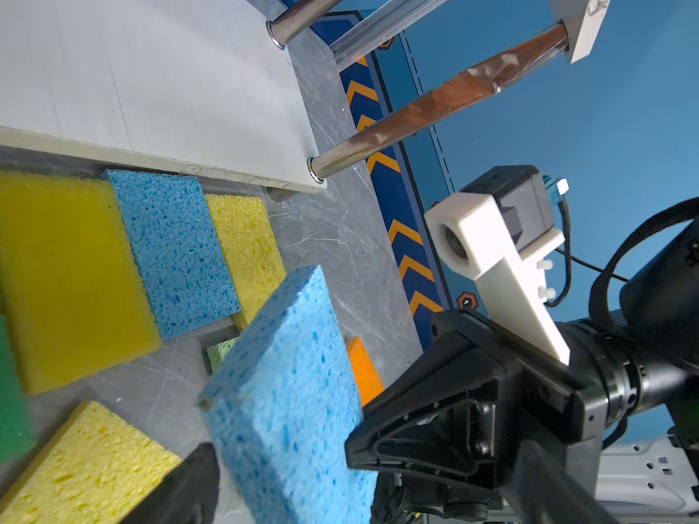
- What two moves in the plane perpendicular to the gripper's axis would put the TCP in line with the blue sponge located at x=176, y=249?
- 14.9 centimeters left and 2.1 centimeters down.
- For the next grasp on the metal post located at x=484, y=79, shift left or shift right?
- Right.
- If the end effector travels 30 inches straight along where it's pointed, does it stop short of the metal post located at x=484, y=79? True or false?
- False.
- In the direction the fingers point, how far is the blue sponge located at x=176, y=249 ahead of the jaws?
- 18.9 centimeters.
